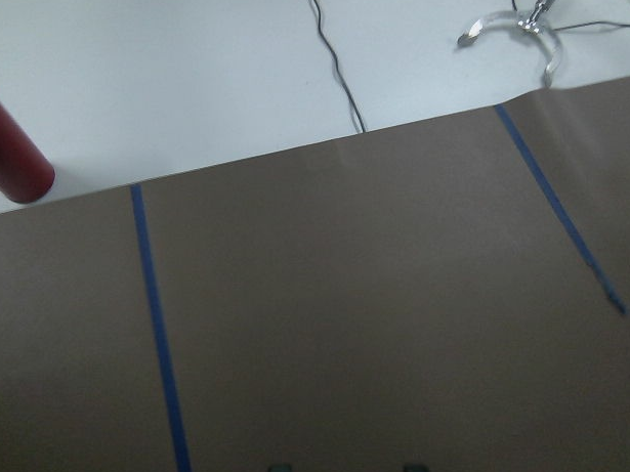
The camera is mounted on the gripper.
Q1. Depth check: which is nearer the camera, the spot at pixel (250, 190) or the spot at pixel (216, 99)?
A1. The spot at pixel (250, 190).

Q2. Need depth of the spot at pixel (12, 281) from the camera.
A2. 16.7 inches.

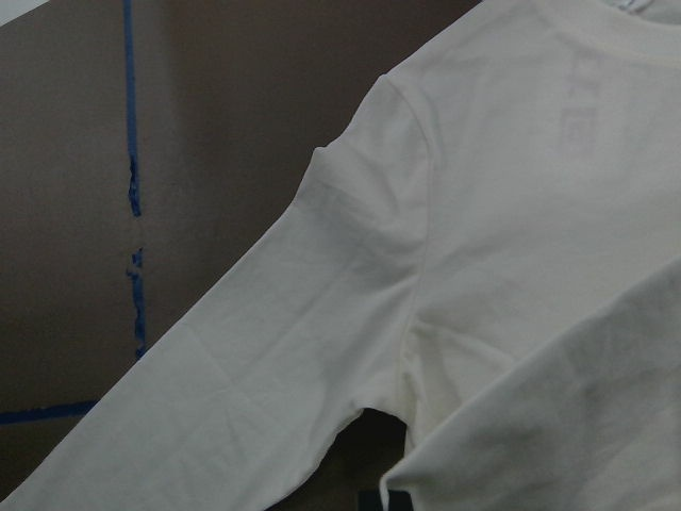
Q3. Depth check: which is nearer the camera, the spot at pixel (264, 158) or the spot at pixel (615, 279)?
A3. The spot at pixel (615, 279).

Q4. Need depth of the spot at pixel (612, 236) from the camera.
A4. 10.4 inches.

